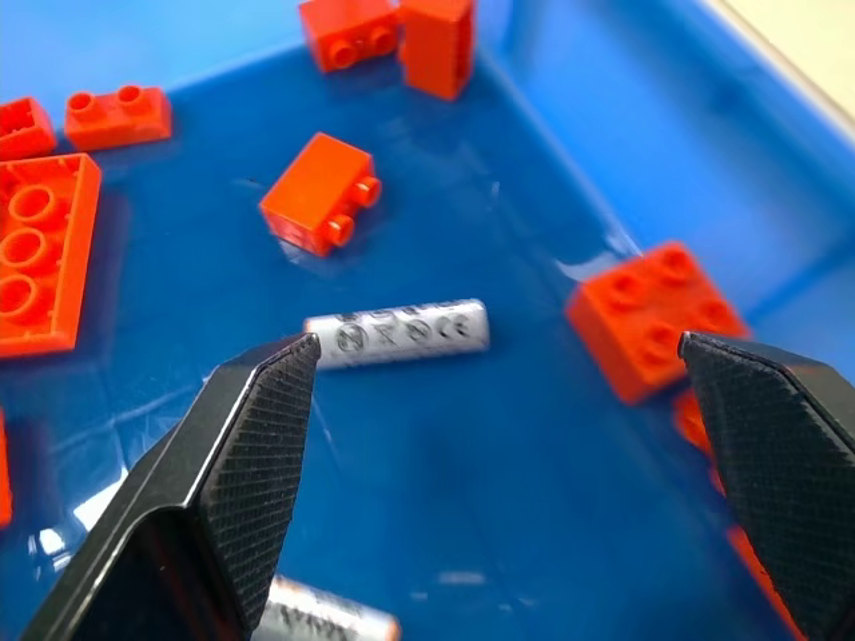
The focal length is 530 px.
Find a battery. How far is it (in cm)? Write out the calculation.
Location: (410, 333)
Opposite edges: (394, 309), (400, 359)
Apparent size = sqrt((400 - 394)^2 + (359 - 309)^2) = 50 px
Actual size ≈ 1.4 cm
Depth = focal length * actual size / apparent size = 530 * 1.4 / 50 = 14.8 cm
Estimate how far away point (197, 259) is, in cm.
16.9
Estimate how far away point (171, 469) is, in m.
0.061
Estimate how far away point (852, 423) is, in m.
0.065
